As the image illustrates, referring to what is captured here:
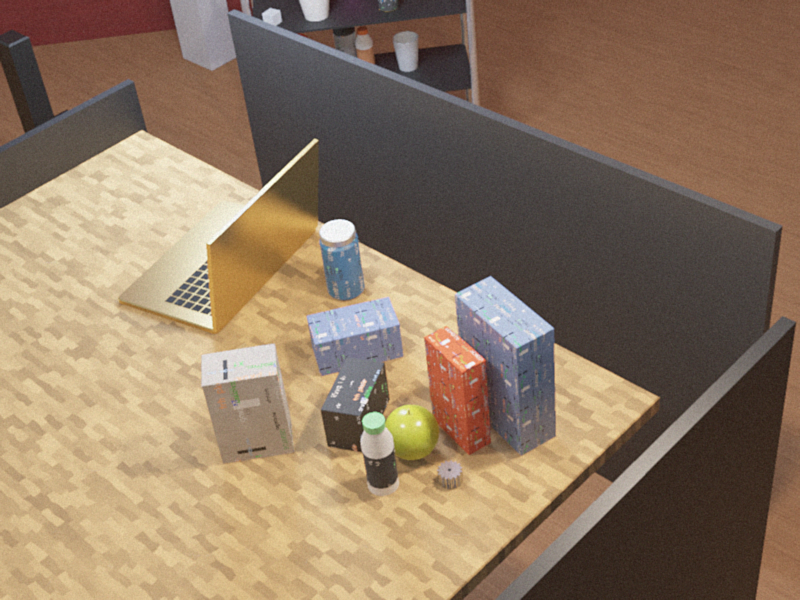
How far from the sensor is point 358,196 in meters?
2.667

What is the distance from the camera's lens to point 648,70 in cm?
382.2

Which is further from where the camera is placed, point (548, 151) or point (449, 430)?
point (548, 151)

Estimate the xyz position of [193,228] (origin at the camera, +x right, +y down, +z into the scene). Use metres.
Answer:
(-0.381, -0.132, 2.271)

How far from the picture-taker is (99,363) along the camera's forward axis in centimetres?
202.3

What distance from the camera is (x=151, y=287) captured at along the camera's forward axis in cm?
214.7

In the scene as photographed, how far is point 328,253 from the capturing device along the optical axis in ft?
6.632

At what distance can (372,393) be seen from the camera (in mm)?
1803

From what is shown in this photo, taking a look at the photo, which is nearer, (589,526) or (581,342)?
(589,526)

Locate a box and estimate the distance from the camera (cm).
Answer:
(247, 403), 175.1 cm

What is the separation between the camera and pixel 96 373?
2.005 m

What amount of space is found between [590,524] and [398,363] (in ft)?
2.115

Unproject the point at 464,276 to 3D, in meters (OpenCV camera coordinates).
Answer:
(0.133, -0.049, 2.545)

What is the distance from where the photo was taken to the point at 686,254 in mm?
2056

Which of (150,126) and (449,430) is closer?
(449,430)

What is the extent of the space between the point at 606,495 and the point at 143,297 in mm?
1023

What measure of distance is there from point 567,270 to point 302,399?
25.17 inches

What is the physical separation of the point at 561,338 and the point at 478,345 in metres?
0.709
